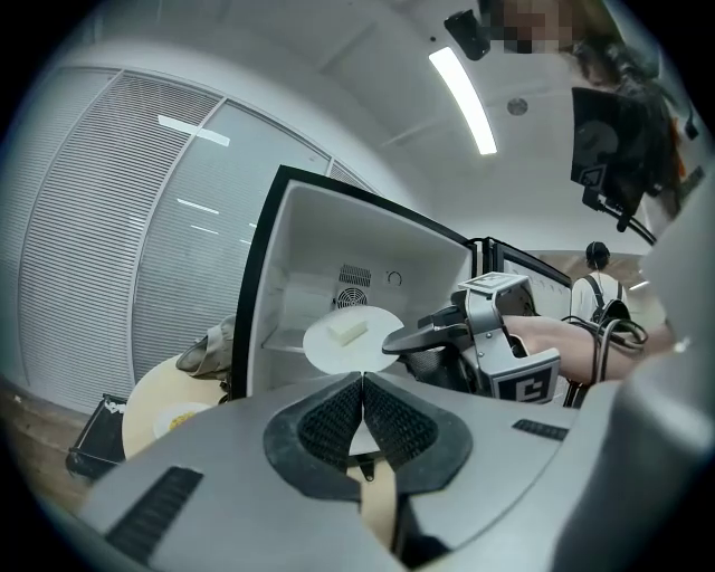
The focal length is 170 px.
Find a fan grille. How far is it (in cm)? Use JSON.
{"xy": [351, 296], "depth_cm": 43.5}
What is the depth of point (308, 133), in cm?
127.5
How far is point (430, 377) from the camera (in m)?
0.165
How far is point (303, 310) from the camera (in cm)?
40.3
